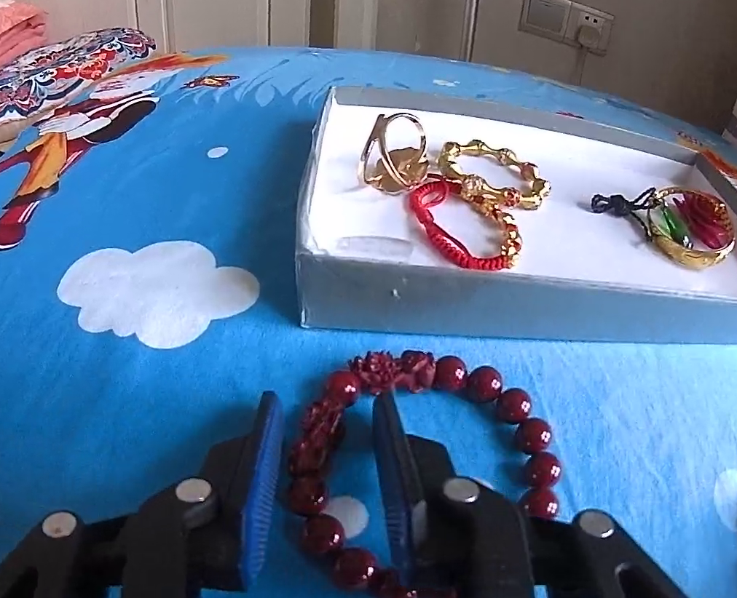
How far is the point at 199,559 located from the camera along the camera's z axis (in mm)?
62

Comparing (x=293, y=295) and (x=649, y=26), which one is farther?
(x=649, y=26)

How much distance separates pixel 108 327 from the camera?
0.149 meters

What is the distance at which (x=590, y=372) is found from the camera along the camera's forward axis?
0.155m

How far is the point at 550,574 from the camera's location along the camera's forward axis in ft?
0.217

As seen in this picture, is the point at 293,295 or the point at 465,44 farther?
the point at 465,44

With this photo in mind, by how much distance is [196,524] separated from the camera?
6.7 cm

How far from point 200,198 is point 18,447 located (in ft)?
0.490

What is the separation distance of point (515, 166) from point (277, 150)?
144 mm

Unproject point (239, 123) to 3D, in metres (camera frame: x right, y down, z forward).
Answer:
(-0.087, -0.121, 0.283)

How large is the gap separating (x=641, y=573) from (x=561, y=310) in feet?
0.349

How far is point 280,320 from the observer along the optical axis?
0.523ft

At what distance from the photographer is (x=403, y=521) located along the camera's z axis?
2.92 inches

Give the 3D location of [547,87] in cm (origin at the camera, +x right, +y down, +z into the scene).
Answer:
(20.3, -23.2, 43.2)

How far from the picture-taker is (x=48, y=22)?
29.81 inches

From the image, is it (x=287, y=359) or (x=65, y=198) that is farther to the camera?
(x=65, y=198)

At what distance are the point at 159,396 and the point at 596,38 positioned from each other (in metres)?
0.892
